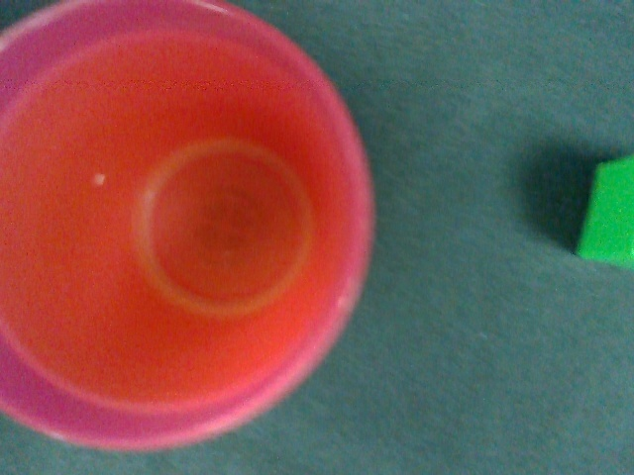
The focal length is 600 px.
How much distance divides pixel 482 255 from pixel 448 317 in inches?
0.91

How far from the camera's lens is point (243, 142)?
0.173m

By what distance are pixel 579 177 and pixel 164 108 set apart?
132 mm

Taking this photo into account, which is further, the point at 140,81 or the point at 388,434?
the point at 388,434

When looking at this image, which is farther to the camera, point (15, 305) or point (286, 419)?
point (286, 419)

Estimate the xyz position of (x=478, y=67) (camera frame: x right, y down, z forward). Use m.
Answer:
(0.052, -0.055, 0.197)

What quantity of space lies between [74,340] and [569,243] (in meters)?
0.150

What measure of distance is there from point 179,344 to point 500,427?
0.363 ft

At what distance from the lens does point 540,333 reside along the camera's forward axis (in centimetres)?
19.7

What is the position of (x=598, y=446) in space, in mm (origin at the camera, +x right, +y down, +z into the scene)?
(91, 68, 197)

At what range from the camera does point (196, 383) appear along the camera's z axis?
125 millimetres

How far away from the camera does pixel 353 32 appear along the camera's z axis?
19.7 centimetres

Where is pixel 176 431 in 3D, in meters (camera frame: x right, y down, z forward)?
(-0.024, 0.033, 0.104)

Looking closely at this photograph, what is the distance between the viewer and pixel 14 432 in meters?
0.202

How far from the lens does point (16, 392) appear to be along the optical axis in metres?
0.104

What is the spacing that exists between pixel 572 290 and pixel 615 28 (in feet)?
0.281

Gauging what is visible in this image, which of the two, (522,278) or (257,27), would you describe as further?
(522,278)

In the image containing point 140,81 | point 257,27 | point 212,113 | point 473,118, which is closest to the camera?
point 257,27

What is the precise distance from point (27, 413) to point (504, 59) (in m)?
0.169

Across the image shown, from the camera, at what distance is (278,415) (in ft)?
0.654

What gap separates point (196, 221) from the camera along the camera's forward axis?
0.184 m

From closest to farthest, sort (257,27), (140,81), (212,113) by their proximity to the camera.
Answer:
(257,27), (140,81), (212,113)

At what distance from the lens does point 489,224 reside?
0.197 metres
